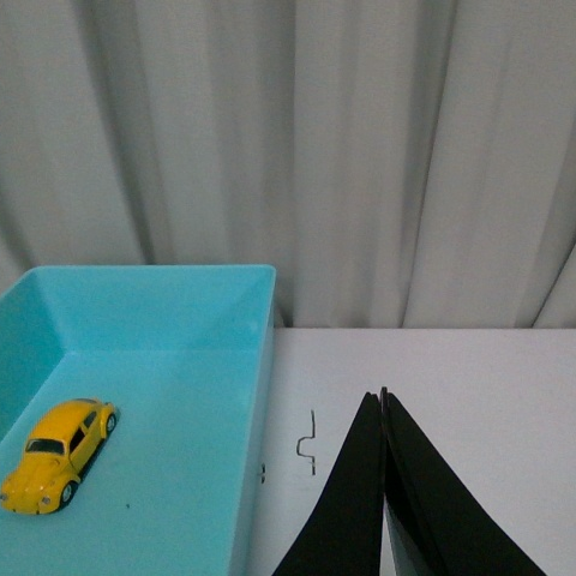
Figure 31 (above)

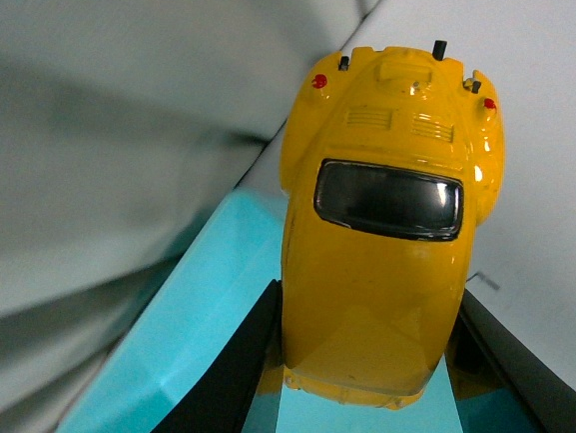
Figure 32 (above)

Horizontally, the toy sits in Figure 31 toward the left.
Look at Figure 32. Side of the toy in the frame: right.
